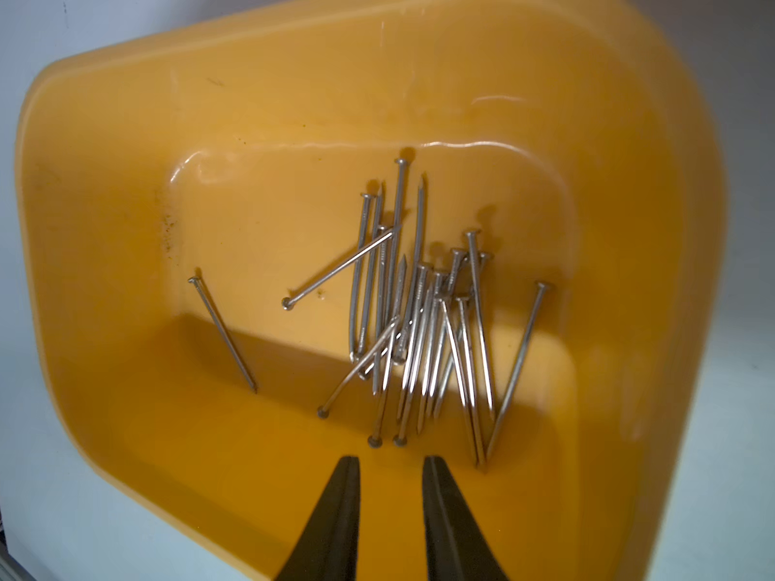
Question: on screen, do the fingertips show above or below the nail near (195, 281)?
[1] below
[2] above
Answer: [1]

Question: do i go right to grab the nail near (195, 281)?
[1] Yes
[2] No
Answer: [2]

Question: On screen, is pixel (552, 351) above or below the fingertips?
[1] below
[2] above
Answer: [2]

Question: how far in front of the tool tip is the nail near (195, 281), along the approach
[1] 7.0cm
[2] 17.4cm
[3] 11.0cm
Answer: [3]

